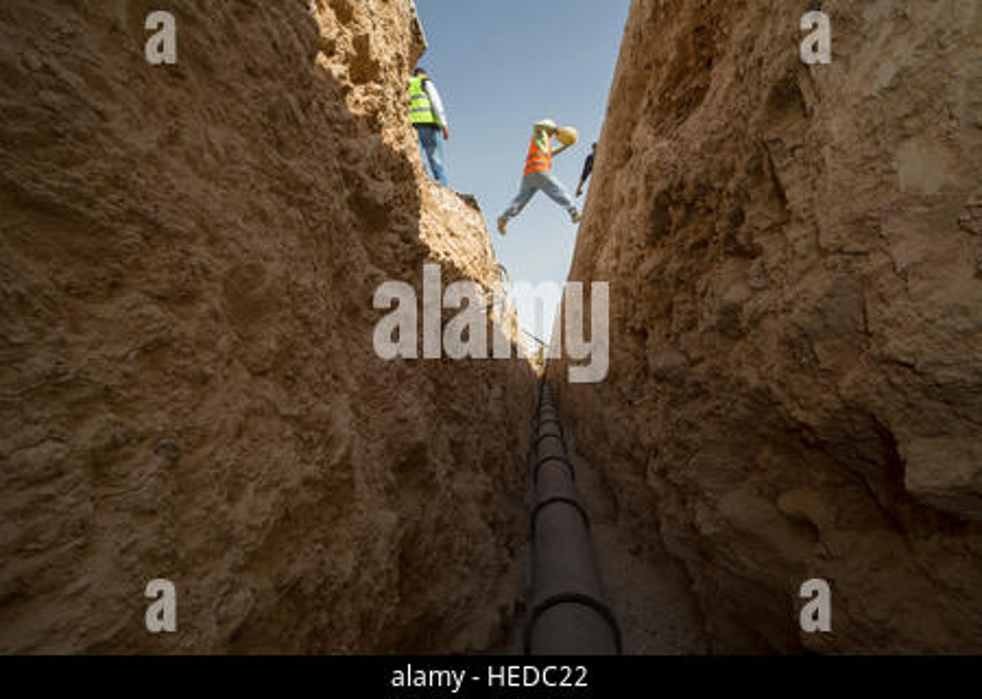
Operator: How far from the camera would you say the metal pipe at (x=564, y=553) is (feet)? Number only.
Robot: 7.8
